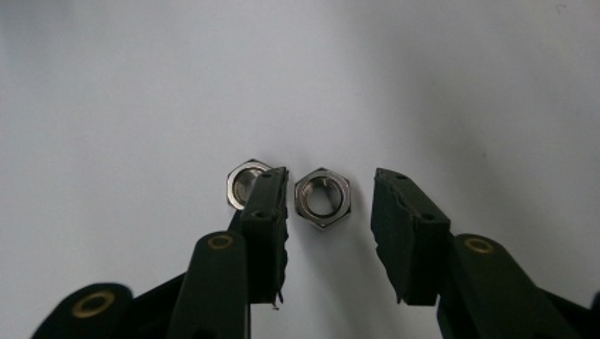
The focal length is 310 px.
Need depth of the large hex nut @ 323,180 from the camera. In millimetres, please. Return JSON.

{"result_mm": 112}

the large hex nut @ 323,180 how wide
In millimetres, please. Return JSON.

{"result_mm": 20}

